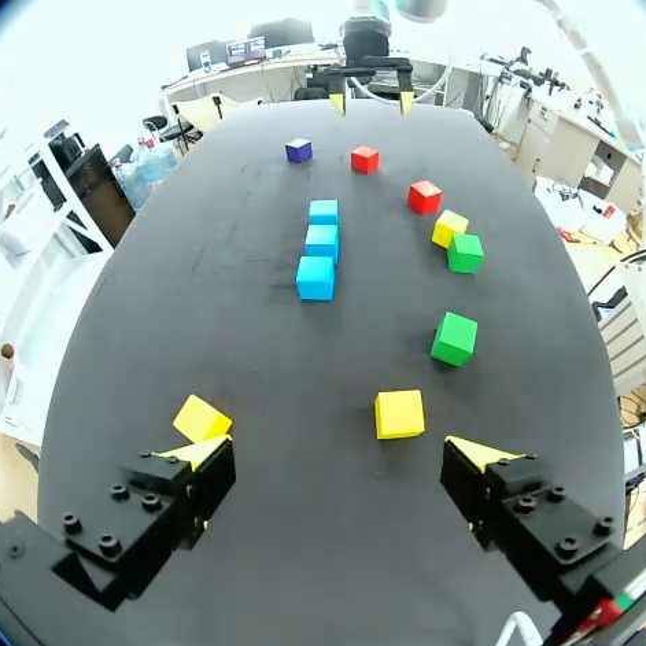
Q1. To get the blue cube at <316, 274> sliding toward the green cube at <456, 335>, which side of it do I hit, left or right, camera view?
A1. Left

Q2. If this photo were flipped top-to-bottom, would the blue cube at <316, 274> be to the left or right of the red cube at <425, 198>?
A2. Left

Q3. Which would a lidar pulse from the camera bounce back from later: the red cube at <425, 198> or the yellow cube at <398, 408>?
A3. The red cube

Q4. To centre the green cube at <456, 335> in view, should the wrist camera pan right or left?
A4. Right

